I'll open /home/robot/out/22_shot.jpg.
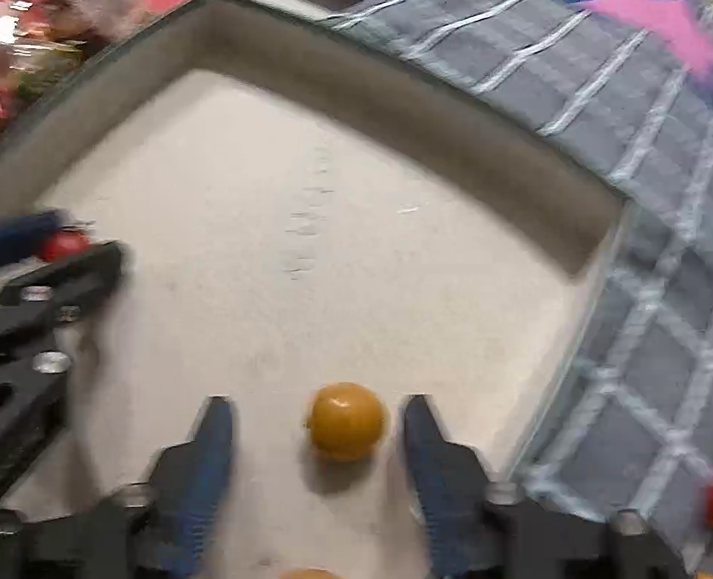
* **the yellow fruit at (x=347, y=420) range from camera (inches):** 4.5
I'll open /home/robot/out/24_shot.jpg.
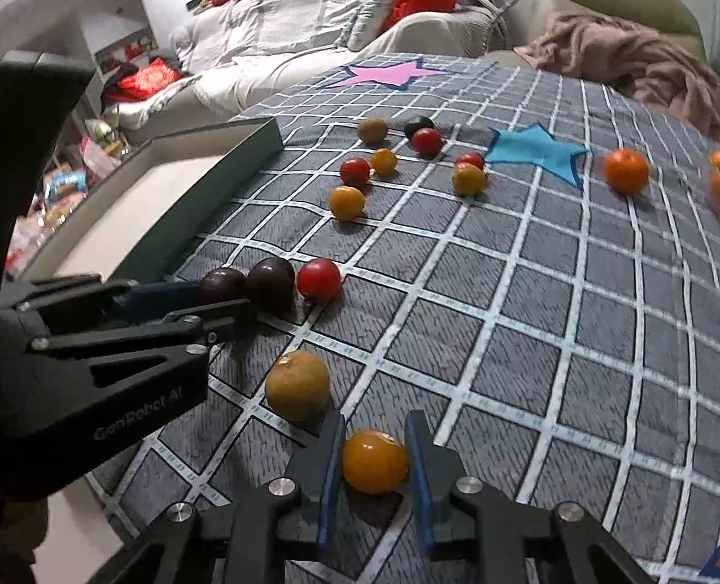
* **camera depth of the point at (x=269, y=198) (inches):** 9.7
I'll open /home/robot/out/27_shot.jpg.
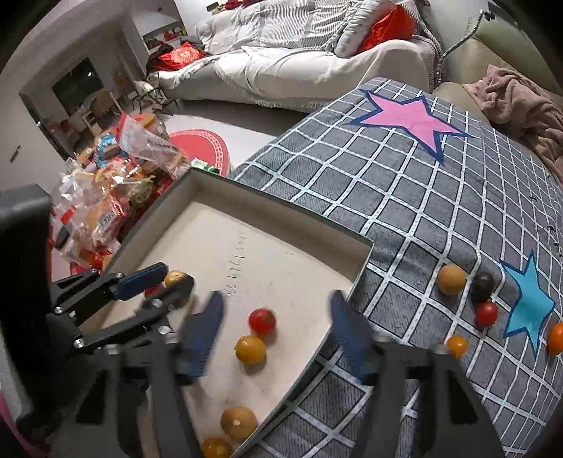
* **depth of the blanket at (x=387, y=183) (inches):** 8.3
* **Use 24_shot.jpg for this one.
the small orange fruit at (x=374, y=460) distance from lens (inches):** 3.9
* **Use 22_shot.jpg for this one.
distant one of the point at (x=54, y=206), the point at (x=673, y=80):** point at (x=673, y=80)
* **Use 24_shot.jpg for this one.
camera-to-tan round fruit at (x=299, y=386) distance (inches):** 4.7
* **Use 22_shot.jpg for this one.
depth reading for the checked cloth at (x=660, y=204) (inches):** 6.9
